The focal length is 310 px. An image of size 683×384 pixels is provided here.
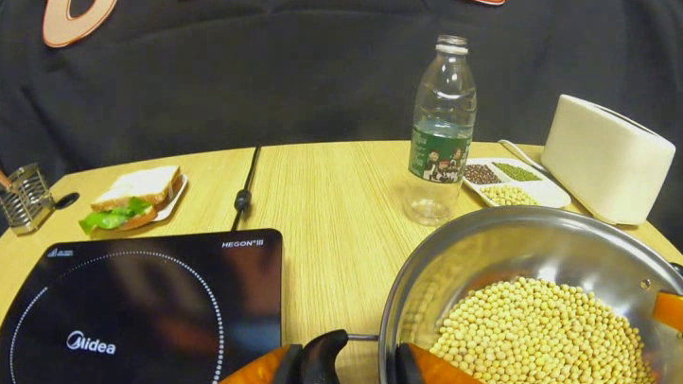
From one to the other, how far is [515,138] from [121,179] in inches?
29.59

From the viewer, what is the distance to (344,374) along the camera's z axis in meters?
0.171

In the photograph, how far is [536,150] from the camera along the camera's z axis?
0.523 meters

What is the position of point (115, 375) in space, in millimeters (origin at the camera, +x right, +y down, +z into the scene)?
(-134, 117, 106)

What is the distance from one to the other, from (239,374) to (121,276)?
0.523ft

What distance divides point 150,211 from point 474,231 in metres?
0.352

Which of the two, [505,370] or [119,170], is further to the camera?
[119,170]

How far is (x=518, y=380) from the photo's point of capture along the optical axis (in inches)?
5.53

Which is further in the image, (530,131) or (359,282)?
(530,131)

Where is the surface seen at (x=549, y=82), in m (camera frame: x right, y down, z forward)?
(0.435, -0.278, 0.492)

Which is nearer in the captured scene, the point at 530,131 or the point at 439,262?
the point at 439,262

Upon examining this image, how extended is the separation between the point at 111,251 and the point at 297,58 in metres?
0.475

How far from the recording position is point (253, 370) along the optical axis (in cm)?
10.4

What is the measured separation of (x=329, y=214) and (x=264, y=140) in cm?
32.2

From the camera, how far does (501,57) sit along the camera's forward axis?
1.573ft

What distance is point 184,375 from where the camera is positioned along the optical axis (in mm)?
119

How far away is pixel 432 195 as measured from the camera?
0.977 feet

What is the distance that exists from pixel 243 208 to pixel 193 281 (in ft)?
0.504

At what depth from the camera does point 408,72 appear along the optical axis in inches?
21.38

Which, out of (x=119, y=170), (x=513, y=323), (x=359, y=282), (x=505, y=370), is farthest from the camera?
(x=119, y=170)

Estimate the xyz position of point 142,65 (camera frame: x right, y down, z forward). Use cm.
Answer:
(-39.6, -30.3, 46.3)

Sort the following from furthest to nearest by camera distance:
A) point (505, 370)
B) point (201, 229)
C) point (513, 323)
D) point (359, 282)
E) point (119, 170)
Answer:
point (119, 170)
point (201, 229)
point (359, 282)
point (513, 323)
point (505, 370)

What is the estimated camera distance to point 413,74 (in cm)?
54.3
